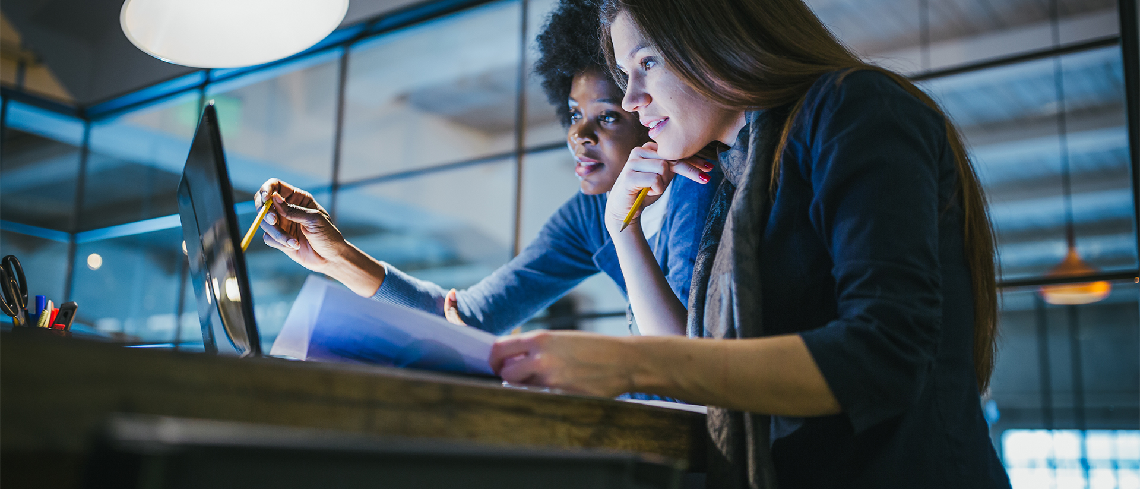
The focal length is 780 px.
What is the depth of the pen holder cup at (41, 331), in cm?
100.9
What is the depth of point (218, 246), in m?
0.904
